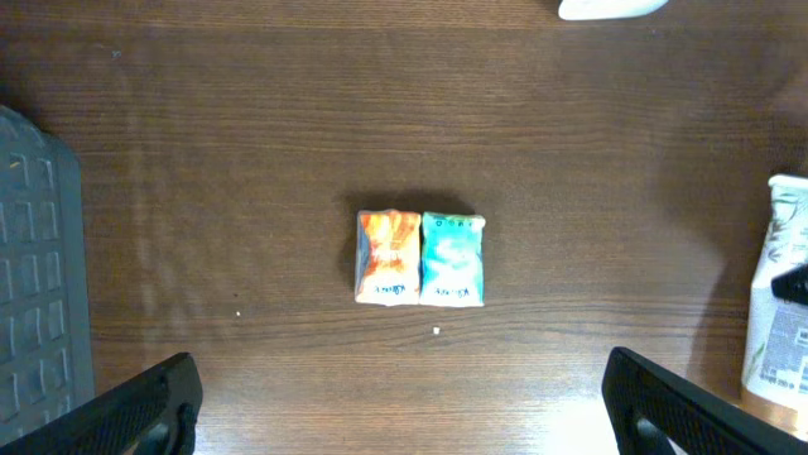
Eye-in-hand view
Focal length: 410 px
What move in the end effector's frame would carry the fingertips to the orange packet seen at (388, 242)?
Left: 0.013 m / down: 0.082 m / forward: 0.218 m.
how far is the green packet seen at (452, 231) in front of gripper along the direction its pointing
~0.220 m.
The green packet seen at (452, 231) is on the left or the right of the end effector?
Right.
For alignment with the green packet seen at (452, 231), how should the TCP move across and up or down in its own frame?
Right: 0.038 m / down: 0.073 m.
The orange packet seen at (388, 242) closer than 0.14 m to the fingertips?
No.
